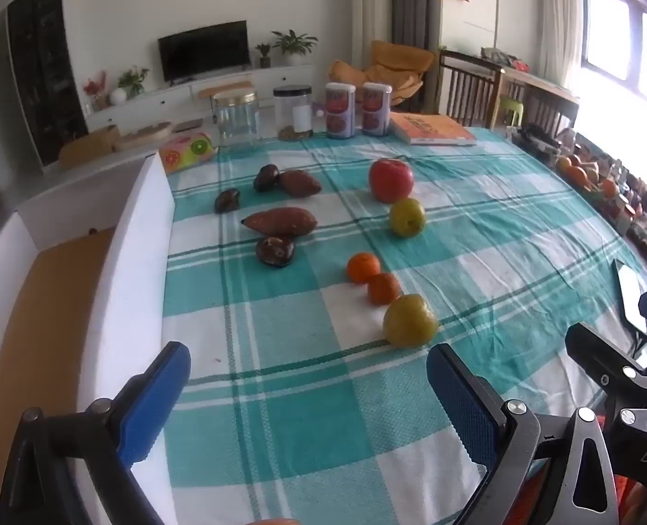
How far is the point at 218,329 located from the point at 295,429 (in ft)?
0.402

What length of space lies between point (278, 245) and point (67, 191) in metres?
0.358

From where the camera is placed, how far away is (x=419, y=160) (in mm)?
525

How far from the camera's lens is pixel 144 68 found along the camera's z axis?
193.0cm

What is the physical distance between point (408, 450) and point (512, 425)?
160 mm

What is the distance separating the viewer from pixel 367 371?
0.779 feet

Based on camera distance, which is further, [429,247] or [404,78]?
[404,78]

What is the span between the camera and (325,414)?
21.1cm

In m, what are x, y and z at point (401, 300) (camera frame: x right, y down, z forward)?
(0.067, 0.032, 0.241)

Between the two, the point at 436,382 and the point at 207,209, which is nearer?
the point at 436,382

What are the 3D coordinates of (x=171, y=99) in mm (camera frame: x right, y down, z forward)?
(-1412, -1551, 2135)

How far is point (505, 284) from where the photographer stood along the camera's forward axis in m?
0.307

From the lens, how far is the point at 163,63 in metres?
1.953

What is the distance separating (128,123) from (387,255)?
298.2 cm

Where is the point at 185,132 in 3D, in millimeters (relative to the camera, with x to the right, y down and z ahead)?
(-1191, -1149, 2142)

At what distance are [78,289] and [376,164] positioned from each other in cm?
45.3

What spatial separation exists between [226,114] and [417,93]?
236.9cm

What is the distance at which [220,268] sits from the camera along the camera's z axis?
324 mm

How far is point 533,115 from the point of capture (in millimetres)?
2312

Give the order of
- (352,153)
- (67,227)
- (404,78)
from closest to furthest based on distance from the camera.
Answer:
1. (67,227)
2. (352,153)
3. (404,78)

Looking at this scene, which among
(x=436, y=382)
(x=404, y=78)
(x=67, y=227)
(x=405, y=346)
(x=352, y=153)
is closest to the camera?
(x=436, y=382)

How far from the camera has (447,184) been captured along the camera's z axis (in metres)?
0.465
